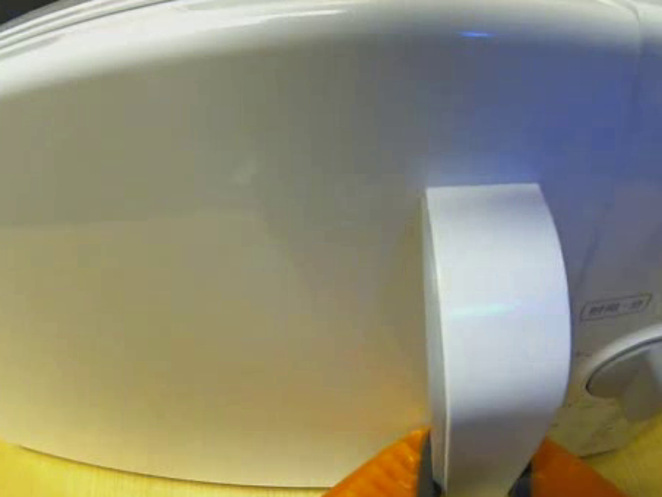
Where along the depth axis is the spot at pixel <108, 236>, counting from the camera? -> Its depth is about 9 cm.
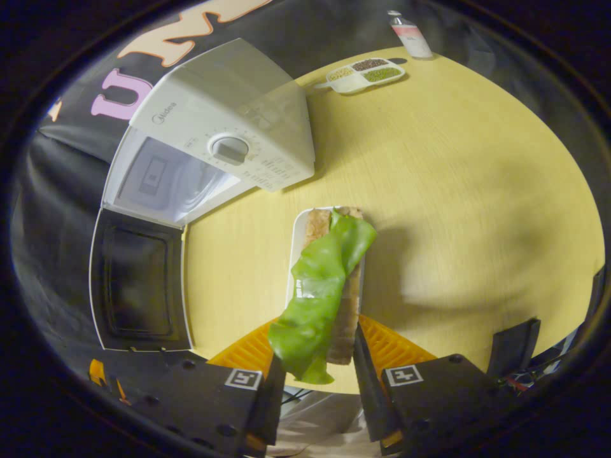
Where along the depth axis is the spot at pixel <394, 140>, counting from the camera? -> Its depth is about 24 cm.
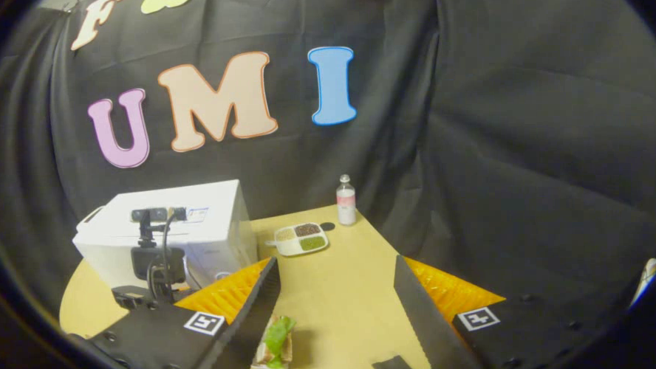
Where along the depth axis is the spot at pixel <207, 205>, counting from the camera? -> Its depth is about 48 cm.
